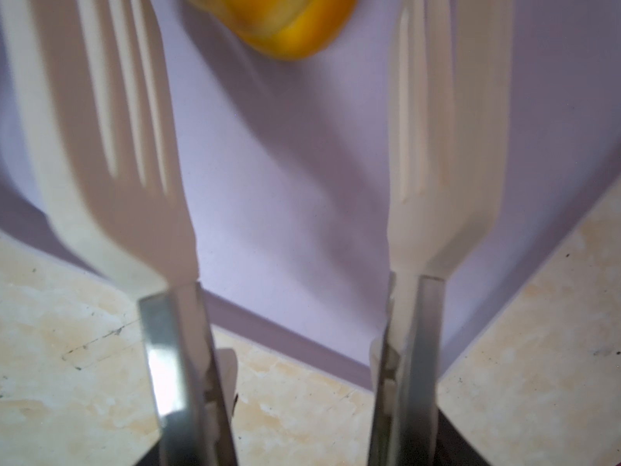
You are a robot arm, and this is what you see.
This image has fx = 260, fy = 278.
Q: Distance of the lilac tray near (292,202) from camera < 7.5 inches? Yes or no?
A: yes
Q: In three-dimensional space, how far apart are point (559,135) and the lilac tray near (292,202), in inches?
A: That's roughly 5.9 inches.
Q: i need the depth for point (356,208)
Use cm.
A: The camera is 13.6 centimeters from point (356,208).
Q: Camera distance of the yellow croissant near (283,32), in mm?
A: 87 millimeters or so.
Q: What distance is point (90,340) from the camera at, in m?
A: 0.139 meters, roughly.
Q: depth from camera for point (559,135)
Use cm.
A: Around 14.2 centimeters.
